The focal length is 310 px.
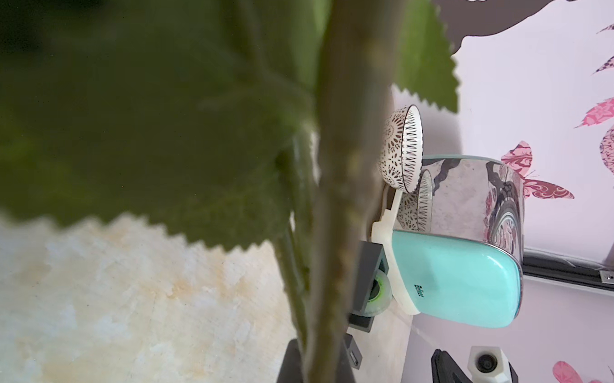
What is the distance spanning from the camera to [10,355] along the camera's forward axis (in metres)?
0.12

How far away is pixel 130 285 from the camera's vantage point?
0.537ft

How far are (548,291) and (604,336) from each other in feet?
0.39

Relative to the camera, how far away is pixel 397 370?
66.8 centimetres

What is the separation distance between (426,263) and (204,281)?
0.33 meters

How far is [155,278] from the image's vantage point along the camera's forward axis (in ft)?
0.58

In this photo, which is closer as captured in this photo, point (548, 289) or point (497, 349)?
point (497, 349)

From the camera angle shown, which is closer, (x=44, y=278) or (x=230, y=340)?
(x=44, y=278)

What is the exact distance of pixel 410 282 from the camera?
1.590 feet

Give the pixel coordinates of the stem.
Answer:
[341, 205]

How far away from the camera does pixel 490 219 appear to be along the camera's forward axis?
1.309 feet

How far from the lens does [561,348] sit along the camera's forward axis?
2.230 feet

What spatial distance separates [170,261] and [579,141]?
65.7 cm

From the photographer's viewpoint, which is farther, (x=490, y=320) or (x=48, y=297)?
(x=490, y=320)

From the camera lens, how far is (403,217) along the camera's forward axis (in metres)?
0.45

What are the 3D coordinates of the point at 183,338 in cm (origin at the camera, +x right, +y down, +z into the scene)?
(-7.7, 8.6, 19.5)

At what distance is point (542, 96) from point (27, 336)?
64.6cm

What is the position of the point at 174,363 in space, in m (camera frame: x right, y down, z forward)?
(-0.081, 0.098, 0.190)
